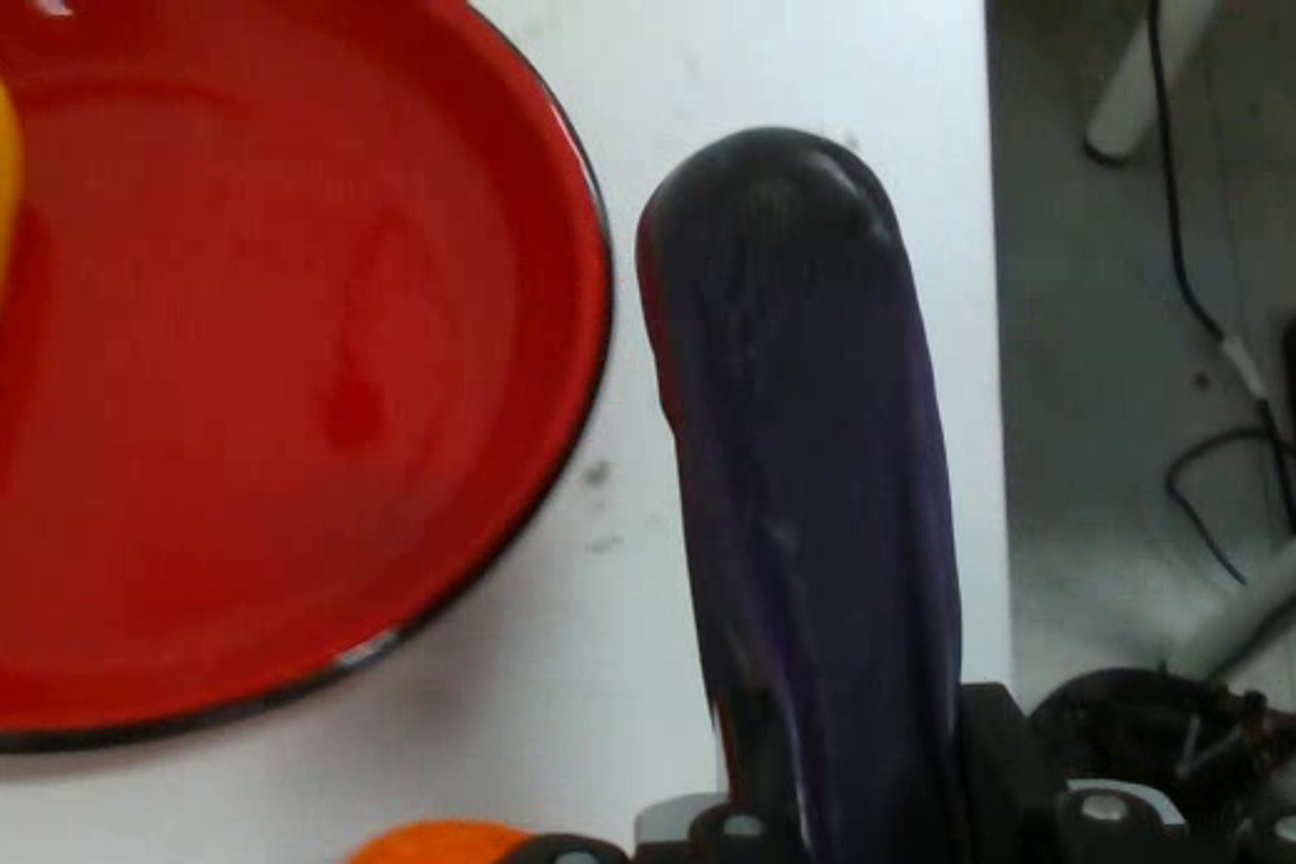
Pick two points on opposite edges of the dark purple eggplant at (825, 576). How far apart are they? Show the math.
True span ≈ 3.3 cm
Edges: (693, 598), (954, 555)
Span in the image = √((954 - 693)² + (598 - 555)²) = 265 px
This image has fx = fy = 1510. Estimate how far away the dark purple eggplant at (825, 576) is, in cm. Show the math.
Distance from the camera = focal length × true span / span in the image = 1510 × 3.3 / 265 = 18.8 cm
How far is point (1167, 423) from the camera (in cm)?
105.7
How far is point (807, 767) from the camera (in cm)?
17.9
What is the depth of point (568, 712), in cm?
33.8
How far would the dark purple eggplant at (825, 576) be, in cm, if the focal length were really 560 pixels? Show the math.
Distance from the camera = focal length × true span / span in the image = 560 × 3.3 / 265 = 7.0 cm
